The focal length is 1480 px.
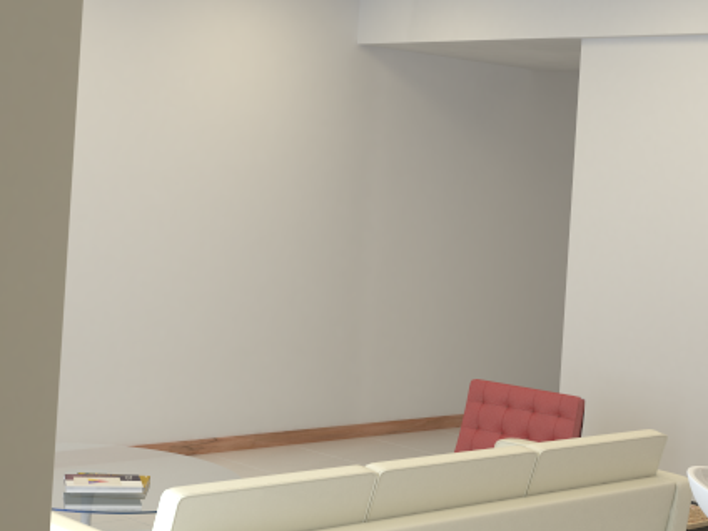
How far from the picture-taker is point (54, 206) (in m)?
2.07

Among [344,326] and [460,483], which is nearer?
[460,483]

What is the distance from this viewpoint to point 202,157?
30.9ft

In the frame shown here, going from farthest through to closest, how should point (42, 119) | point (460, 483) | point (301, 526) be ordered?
point (460, 483) > point (301, 526) > point (42, 119)

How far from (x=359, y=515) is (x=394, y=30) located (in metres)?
5.69

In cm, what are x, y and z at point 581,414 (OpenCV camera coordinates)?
(115, 75, 744)

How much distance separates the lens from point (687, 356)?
8.30m

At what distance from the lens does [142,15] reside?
9.02 meters

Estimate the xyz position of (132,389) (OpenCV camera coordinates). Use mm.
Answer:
(-1361, 762, 9228)

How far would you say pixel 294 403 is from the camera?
10.1m

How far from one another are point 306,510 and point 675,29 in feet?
15.2

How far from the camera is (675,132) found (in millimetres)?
8353

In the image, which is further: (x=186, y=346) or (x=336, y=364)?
(x=336, y=364)

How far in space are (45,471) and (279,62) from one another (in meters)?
7.84

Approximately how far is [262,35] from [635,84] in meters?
2.54

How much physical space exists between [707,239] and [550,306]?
3.71m

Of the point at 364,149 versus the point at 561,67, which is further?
the point at 561,67

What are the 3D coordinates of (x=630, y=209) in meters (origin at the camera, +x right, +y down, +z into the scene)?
(1.62, -0.33, 8.59)

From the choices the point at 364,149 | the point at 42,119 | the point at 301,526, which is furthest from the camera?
the point at 364,149

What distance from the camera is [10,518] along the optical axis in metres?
2.08

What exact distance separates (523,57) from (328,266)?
6.68ft

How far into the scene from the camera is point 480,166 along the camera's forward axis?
11.2 m

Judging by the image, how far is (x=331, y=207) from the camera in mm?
10194
